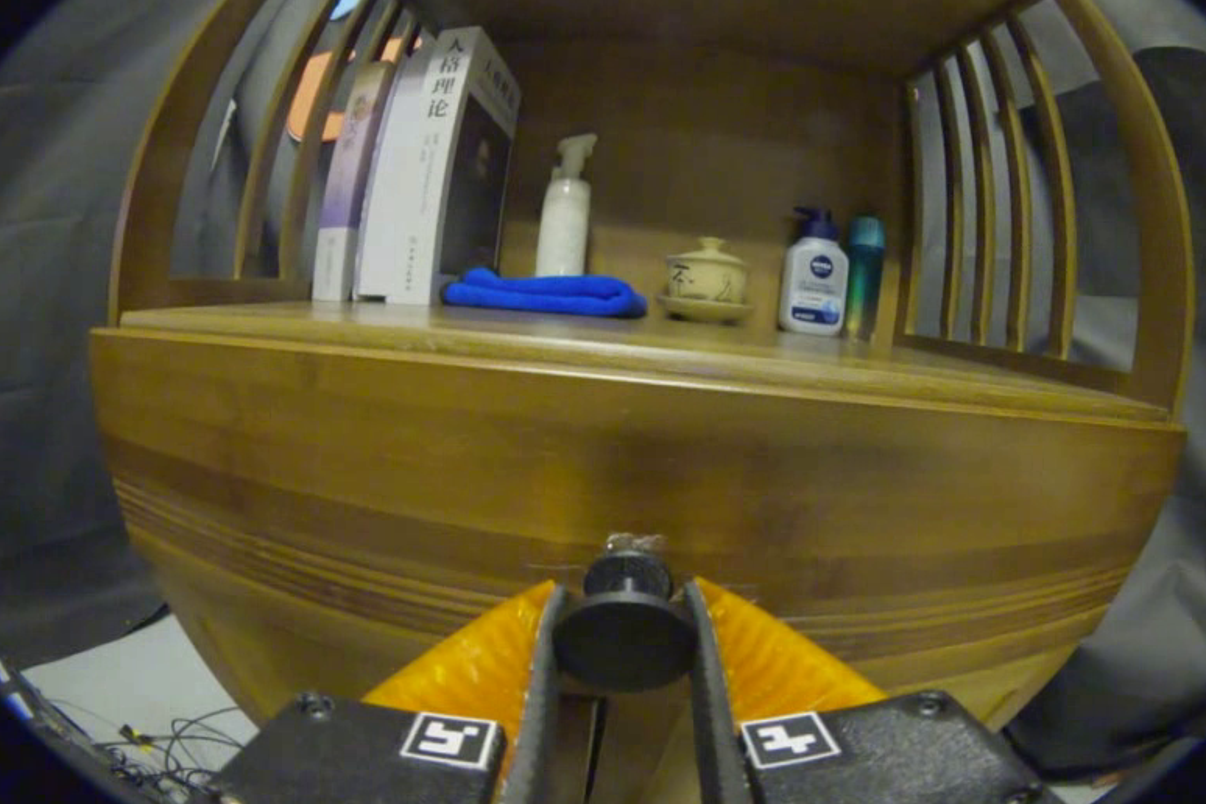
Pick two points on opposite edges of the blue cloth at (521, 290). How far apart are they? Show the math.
Physical span: about 14.3 cm
Edges: (448, 286), (644, 299)
Apparent span = sqrt((644 - 448)^2 + (299 - 286)^2) = 196 px
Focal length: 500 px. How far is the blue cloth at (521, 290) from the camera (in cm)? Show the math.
Distance = focal length * physical span / apparent span = 500 * 14.3 / 196 = 36.5 cm
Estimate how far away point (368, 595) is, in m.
0.156
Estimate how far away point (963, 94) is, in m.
0.290
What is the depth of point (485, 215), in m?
0.416
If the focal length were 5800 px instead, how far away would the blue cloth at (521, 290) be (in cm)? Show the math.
Distance = focal length * physical span / apparent span = 5800 * 14.3 / 196 = 423.2 cm
